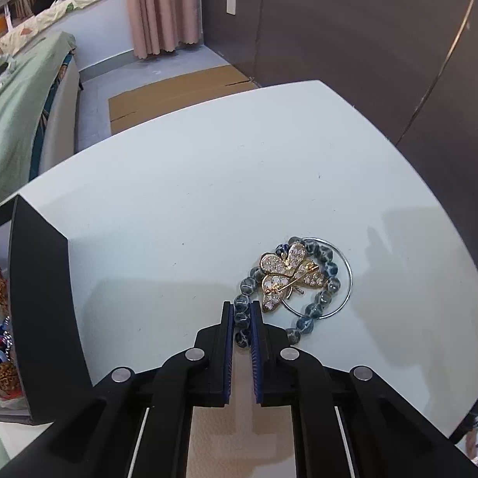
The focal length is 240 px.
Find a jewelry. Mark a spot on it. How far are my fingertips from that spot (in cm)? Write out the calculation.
Where the fingertips would meet: pixel (238, 311), depth ≈ 13.1 cm
Jewelry: pixel (281, 274), depth ≈ 13.5 cm
Forward = object depth - fingertip depth = 13.5 - 13.1 = 0.4 cm
Right of the fingertips ≈ 2.4 cm
Down from the fingertips ≈ -2.0 cm
Distance = √(forward² + right² + down²) = √(0.4² + 2.4² + (-2.0)²) = 3.1 cm
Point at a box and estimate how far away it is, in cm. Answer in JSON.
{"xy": [132, 107], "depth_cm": 84.8}
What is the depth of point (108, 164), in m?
0.167
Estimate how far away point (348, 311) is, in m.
0.131
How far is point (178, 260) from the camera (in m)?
0.140
